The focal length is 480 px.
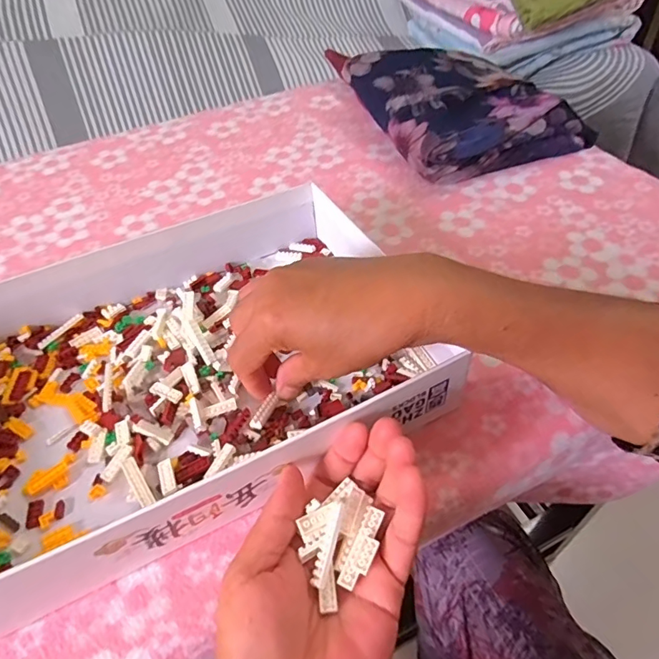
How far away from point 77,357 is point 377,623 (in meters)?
0.29

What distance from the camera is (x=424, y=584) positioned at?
50.6 cm

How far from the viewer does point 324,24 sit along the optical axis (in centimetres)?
122.2

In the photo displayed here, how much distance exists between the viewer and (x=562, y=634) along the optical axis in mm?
429

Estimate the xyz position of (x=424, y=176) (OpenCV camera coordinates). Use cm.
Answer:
(10.2, -16.5, 52.0)

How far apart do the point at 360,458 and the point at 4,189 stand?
55.8cm

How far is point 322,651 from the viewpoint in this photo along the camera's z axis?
21.3 centimetres

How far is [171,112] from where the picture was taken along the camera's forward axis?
3.510 feet

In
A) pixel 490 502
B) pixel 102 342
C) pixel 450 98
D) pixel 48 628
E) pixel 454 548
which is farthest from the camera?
pixel 450 98

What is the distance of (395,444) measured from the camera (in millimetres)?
234

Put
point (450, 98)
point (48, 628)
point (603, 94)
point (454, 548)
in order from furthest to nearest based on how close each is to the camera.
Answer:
1. point (603, 94)
2. point (450, 98)
3. point (454, 548)
4. point (48, 628)

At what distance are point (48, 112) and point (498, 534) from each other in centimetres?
110.4

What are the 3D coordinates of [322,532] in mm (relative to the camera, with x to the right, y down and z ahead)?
(-4, 103, 244)

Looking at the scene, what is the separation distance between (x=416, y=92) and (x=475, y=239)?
0.23 m

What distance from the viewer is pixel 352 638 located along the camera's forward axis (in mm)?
215

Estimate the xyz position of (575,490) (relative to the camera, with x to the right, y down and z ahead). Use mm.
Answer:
(329, 216, 642)

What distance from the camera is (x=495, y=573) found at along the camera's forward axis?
46.3cm

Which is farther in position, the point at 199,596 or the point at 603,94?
the point at 603,94

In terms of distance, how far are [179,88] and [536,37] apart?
751mm

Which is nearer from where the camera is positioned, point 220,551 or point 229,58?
point 220,551

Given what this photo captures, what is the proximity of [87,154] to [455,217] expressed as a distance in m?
0.47

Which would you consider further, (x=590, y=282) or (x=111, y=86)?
(x=111, y=86)

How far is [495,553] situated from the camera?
18.86 inches
